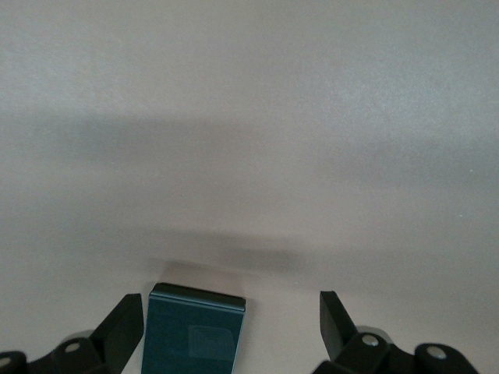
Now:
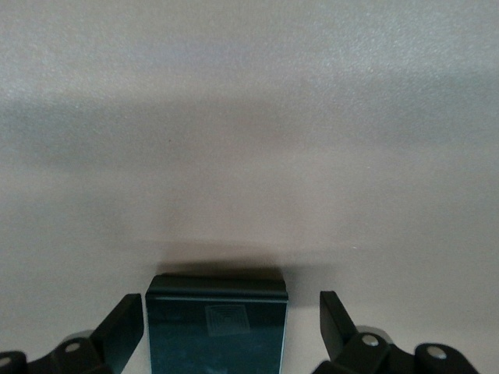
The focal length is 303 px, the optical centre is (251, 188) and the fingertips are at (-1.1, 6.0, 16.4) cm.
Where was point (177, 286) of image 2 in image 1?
[175, 293]
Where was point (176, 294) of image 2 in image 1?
[173, 299]
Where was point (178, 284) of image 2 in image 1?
[175, 291]
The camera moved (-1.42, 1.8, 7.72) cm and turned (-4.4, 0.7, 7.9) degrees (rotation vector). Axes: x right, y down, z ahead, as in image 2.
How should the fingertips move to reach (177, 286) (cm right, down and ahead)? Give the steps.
Same point in image 1: (175, 293)
Lens distortion: small
With the camera's turn undone = (175, 293) rotated by (4.4, -0.7, -7.9) degrees = (186, 277)
Disparity in x = 186 - 177 = 9 px, too small to triangulate
Depth by eye ≈ 15.1 cm
Right of the camera = (x - centre x) * depth / focal length = (177 - 251) * 15.1 / 303 = -3.7 cm
Down from the camera = (y - centre y) * depth / focal length = (286 - 188) * 15.1 / 303 = 4.9 cm
Offset = (right, down, depth) - fingertips = (-3.7, 4.9, 15.1) - (-1.1, 6.0, 16.4) = (-2.6, -1.1, -1.3) cm
Would closing now pinch that exact spot? maybe
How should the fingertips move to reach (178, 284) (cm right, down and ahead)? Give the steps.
Same point in image 1: (175, 291)
Lens distortion: small
With the camera's turn undone = (175, 291) rotated by (4.4, -0.7, -7.9) degrees = (186, 275)
Disparity in y = 275 - 284 = -9 px, too small to triangulate
Depth by eye ≈ 15.2 cm
Right of the camera = (x - centre x) * depth / focal length = (178 - 251) * 15.2 / 303 = -3.7 cm
Down from the camera = (y - centre y) * depth / focal length = (284 - 188) * 15.2 / 303 = 4.8 cm
Offset = (right, down, depth) - fingertips = (-3.7, 4.8, 15.2) - (-1.1, 6.0, 16.4) = (-2.6, -1.2, -1.2) cm
Would closing now pinch that exact spot? maybe
